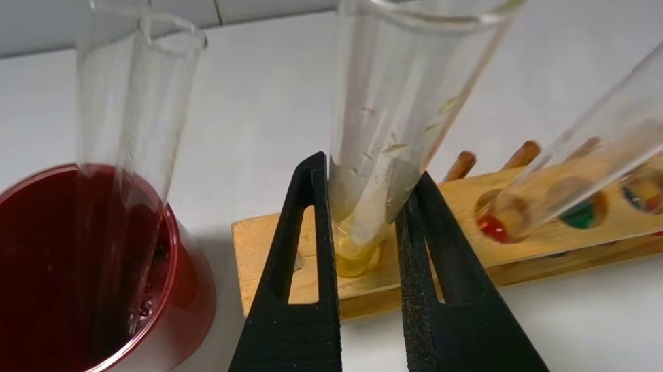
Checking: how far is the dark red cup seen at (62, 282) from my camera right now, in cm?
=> 19.3 cm
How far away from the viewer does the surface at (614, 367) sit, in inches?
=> 9.0 in
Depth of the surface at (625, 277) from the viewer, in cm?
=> 24.7 cm
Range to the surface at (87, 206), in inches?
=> 6.8 in
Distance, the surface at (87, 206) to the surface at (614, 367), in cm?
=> 26.4 cm
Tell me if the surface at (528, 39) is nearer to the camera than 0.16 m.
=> no
